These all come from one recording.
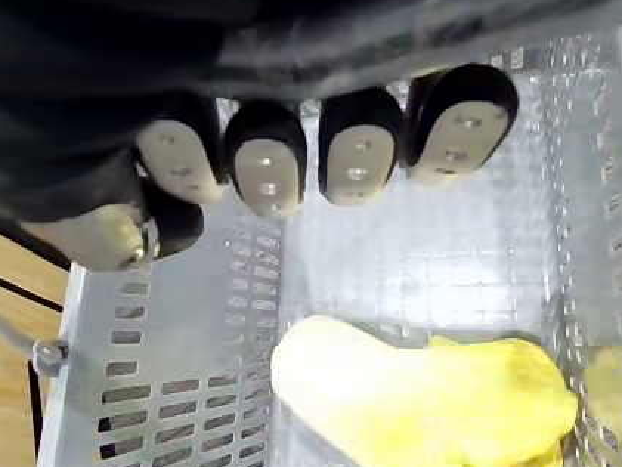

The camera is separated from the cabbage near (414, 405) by 30.2 centimeters.
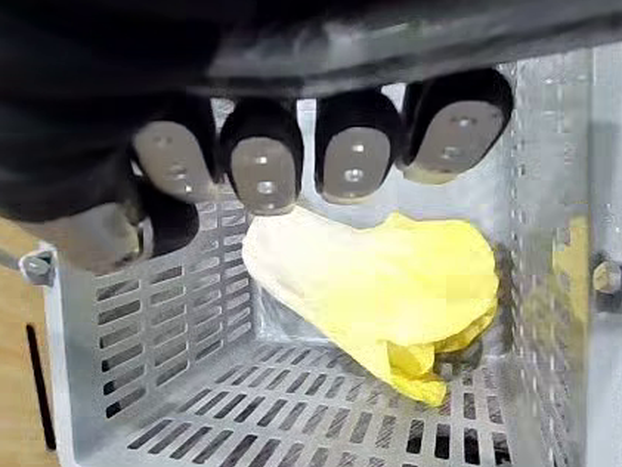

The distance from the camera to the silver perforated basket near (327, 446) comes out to 27.0 centimeters.
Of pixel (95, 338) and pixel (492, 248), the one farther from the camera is pixel (492, 248).
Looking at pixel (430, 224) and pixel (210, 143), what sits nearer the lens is pixel (210, 143).
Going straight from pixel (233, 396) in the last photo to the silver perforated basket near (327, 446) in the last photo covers 8.1 centimeters.
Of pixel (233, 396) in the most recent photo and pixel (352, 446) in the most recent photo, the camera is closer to pixel (352, 446) in the most recent photo.
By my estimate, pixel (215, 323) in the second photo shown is 36.0 centimeters from the camera.
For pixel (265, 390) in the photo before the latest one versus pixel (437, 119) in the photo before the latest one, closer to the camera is pixel (437, 119) in the photo before the latest one.
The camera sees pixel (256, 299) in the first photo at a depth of 34.5 centimeters.
